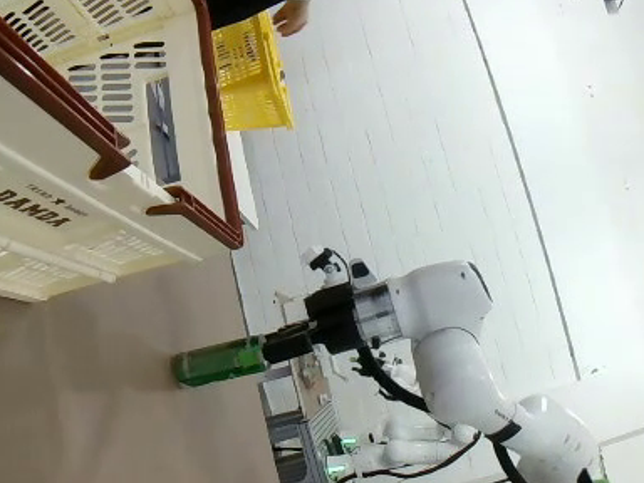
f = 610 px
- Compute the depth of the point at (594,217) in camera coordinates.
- 4002 mm
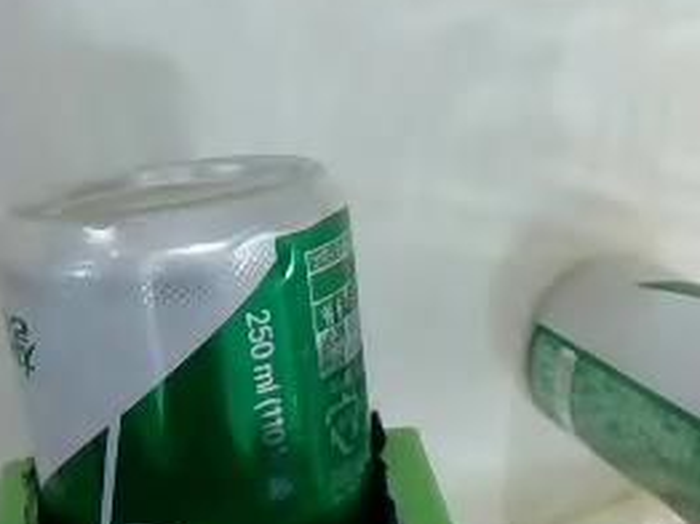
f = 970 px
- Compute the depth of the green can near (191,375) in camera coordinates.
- 105 mm
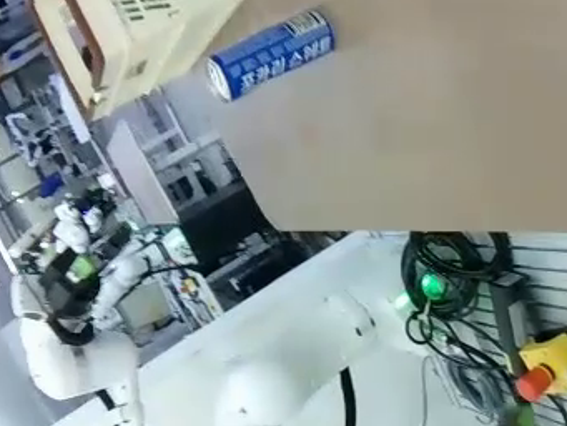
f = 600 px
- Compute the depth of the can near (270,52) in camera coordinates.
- 583 mm
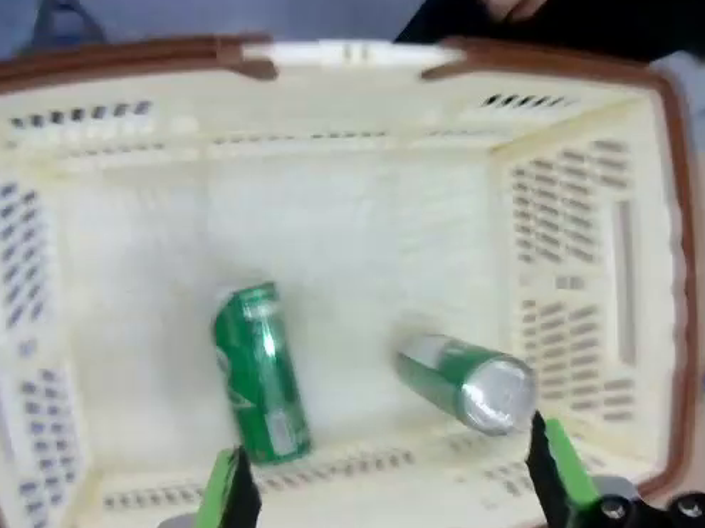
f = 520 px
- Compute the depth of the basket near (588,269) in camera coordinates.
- 335 mm
